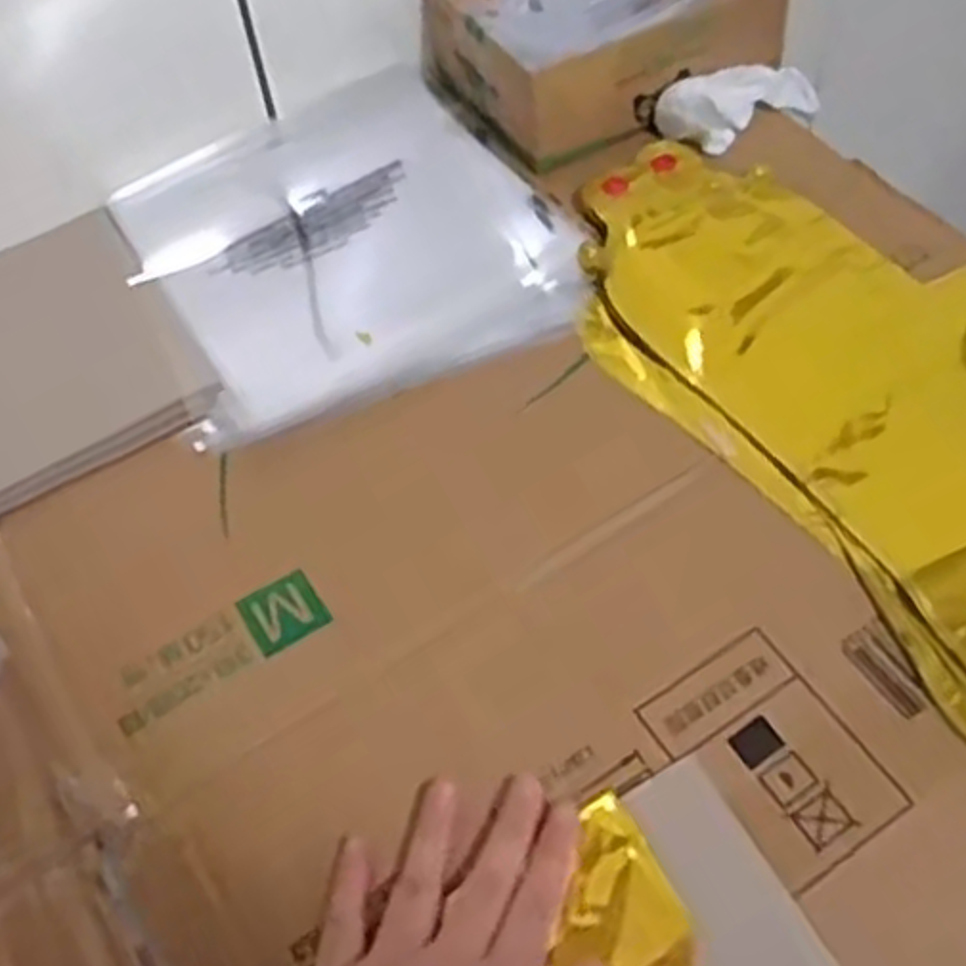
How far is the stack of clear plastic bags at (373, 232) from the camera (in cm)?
66.3
